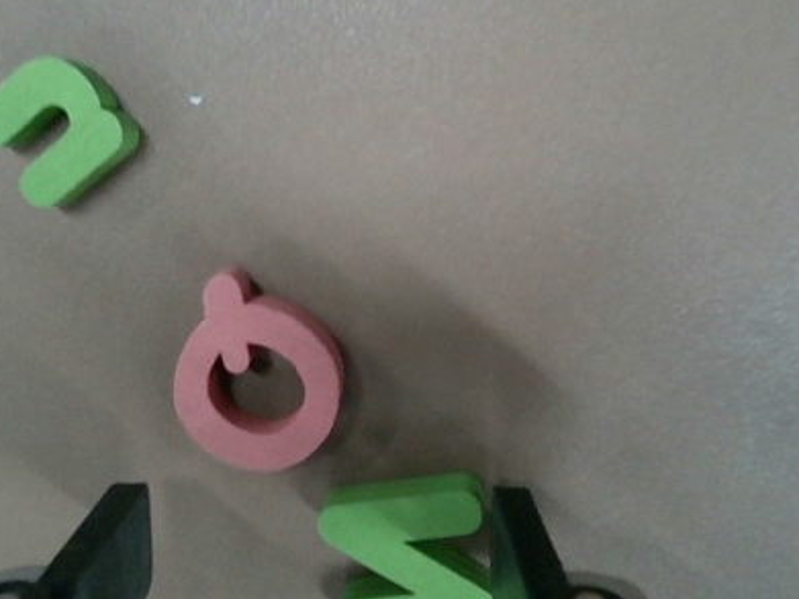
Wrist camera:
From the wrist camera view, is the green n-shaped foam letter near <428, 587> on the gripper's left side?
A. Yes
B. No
B

